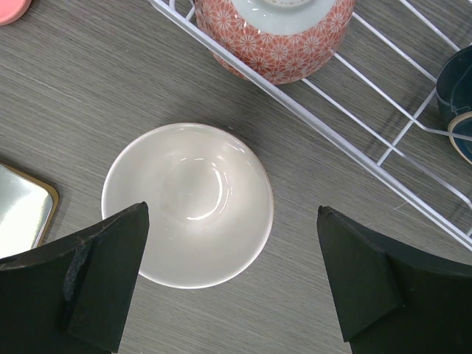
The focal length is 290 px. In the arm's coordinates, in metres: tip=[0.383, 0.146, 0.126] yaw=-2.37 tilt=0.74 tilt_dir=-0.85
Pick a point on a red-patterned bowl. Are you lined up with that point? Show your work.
Red-patterned bowl: at (276, 33)
Where the gripper would land, going straight down: (228, 182)
Error right in the picture ≈ 0.028 m
Error up in the picture ≈ 0.101 m
Picture right, in the arm's axes = (cos(yaw), sin(yaw)) = (cos(-2.37), sin(-2.37)) = (-0.717, -0.697)
Picture up, in the arm's axes = (-sin(yaw), cos(yaw)) = (0.697, -0.717)
Move = error right * picture right + error up * picture up = 0.028 * (-0.717, -0.697) + 0.101 * (0.697, -0.717) = (0.050, -0.092) m
Goal = tip + move = (0.383, 0.146) + (0.050, -0.092) = (0.433, 0.054) m
Distance to move = sqrt(0.050^2 + (-0.092)^2) = 0.105 m
Lined up (within 0.02 m)? 0.105 >= 0.02, so no
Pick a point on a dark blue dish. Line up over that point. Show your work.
Dark blue dish: at (457, 96)
Where the gripper would land, going straight down: (228, 182)
Error right in the picture ≈ 0.150 m
Error up in the picture ≈ 0.066 m
Picture right, in the arm's axes = (cos(yaw), sin(yaw)) = (cos(-2.37), sin(-2.37)) = (-0.717, -0.697)
Picture up, in the arm's axes = (-sin(yaw), cos(yaw)) = (0.697, -0.717)
Move = error right * picture right + error up * picture up = 0.150 * (-0.717, -0.697) + 0.066 * (0.697, -0.717) = (-0.062, -0.152) m
Goal = tip + move = (0.383, 0.146) + (-0.062, -0.152) = (0.321, -0.006) m
Distance to move = sqrt((-0.062)^2 + (-0.152)^2) = 0.164 m
Already lined up (within 0.02 m)? 0.164 >= 0.02, so no
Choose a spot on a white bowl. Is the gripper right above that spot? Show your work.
White bowl: at (188, 203)
Where the gripper would land, going straight down: (228, 182)
Error right in the picture ≈ -0.034 m
Error up in the picture ≈ -0.020 m
Picture right, in the arm's axes = (cos(yaw), sin(yaw)) = (cos(-2.37), sin(-2.37)) = (-0.717, -0.697)
Picture up, in the arm's axes = (-sin(yaw), cos(yaw)) = (0.697, -0.717)
Move = error right * picture right + error up * picture up = -0.034 * (-0.717, -0.697) + (-0.020) * (0.697, -0.717) = (0.010, 0.038) m
Goal = tip + move = (0.383, 0.146) + (0.010, 0.038) = (0.393, 0.184) m
Distance to move = sqrt(0.010^2 + 0.038^2) = 0.039 m
Lined up (within 0.02 m)? 0.039 >= 0.02, so no
